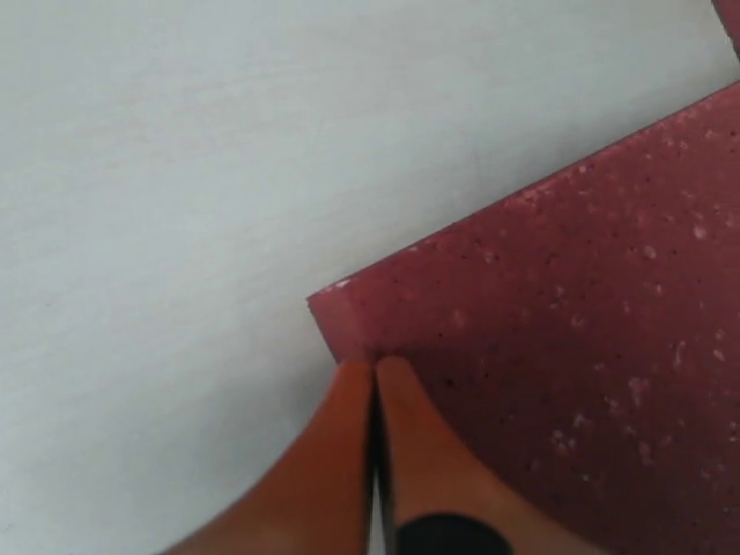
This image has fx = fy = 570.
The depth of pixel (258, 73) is 18 centimetres.
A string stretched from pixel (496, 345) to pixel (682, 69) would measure 18 centimetres.
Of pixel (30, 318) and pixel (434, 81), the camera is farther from pixel (434, 81).
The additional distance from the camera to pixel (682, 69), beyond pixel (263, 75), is 5 centimetres.
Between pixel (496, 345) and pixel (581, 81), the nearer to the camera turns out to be pixel (496, 345).
